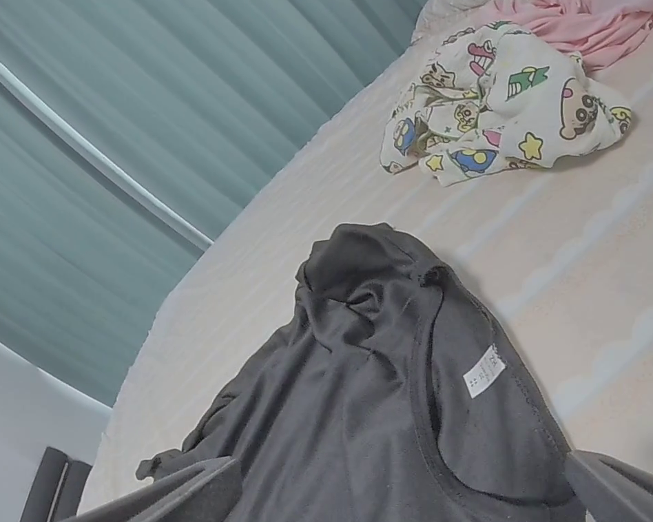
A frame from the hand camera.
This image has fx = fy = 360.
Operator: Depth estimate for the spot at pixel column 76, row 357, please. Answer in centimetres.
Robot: 212.2 centimetres
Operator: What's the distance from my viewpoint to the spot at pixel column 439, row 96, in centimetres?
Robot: 40.8 centimetres
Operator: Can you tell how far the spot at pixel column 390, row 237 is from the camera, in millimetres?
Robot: 279 millimetres
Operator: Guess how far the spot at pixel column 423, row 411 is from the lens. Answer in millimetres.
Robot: 206 millimetres
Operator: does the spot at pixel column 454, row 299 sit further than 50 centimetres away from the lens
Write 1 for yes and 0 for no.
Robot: 0
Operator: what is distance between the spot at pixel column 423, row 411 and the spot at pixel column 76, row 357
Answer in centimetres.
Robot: 263.8 centimetres
